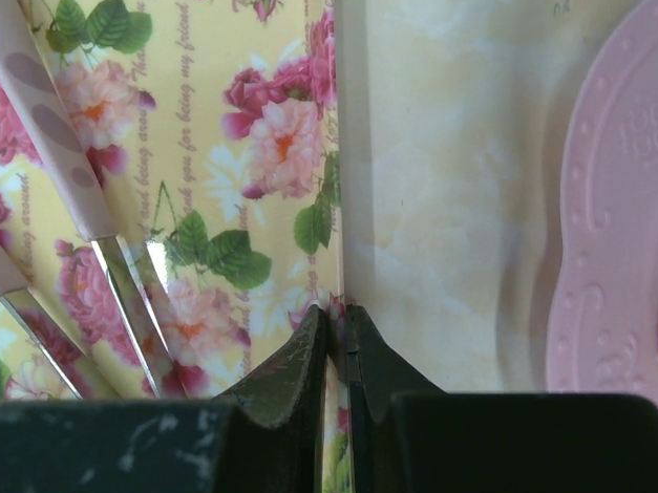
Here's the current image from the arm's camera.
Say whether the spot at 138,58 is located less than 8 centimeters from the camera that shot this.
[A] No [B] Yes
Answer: A
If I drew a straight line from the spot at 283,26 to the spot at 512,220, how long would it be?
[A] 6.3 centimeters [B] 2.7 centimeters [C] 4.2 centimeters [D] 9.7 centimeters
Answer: D
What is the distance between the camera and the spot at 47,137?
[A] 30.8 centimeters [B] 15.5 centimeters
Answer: B
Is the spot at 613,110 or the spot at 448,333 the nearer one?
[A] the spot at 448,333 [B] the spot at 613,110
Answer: B
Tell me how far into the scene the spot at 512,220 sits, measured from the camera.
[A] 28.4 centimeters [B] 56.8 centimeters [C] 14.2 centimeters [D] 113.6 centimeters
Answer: C
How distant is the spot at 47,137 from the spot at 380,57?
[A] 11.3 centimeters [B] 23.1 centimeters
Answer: A
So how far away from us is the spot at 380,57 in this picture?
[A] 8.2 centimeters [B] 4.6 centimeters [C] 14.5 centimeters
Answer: C
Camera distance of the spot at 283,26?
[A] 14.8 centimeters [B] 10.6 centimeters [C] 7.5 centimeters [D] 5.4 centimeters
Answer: A
